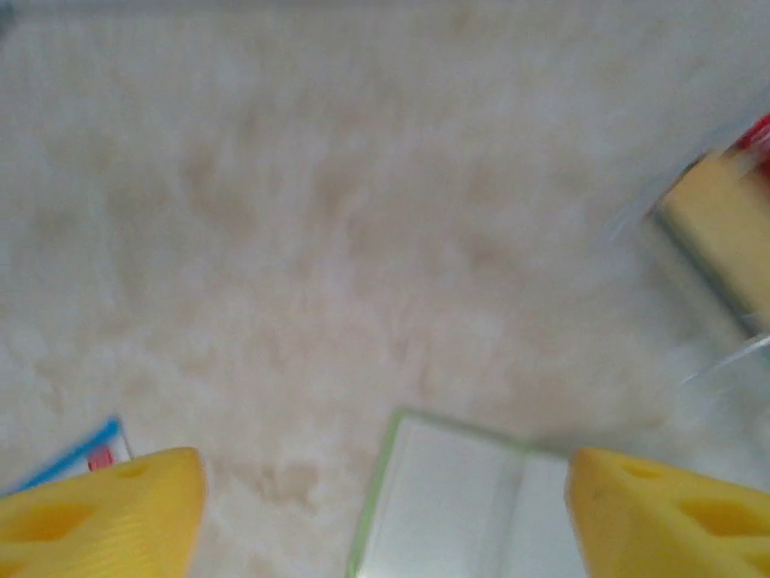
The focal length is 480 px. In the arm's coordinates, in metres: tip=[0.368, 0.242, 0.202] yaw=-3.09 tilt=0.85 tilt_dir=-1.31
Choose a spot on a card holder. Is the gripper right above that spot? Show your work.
Card holder: pixel (469, 512)
Where the gripper would land: (467, 478)
Error right in the image ≈ 0.000 m
Error up in the image ≈ -0.018 m
Image right, in the arm's axes = (cos(yaw), sin(yaw)) = (cos(-3.09), sin(-3.09)) = (-0.999, -0.052)
Image up, in the arm's axes = (-sin(yaw), cos(yaw)) = (0.052, -0.999)
Move = error right · image right + error up · image up = 0.000 · (-0.999, -0.052) + (-0.018) · (0.052, -0.999) = (-0.001, 0.018) m
Goal = tip + move = (0.368, 0.242) + (-0.001, 0.018) = (0.367, 0.260) m
Length of the move = √((-0.001)² + 0.018²) = 0.018 m
Lined up (within 0.02 m)? 0.018 < 0.02, so yes
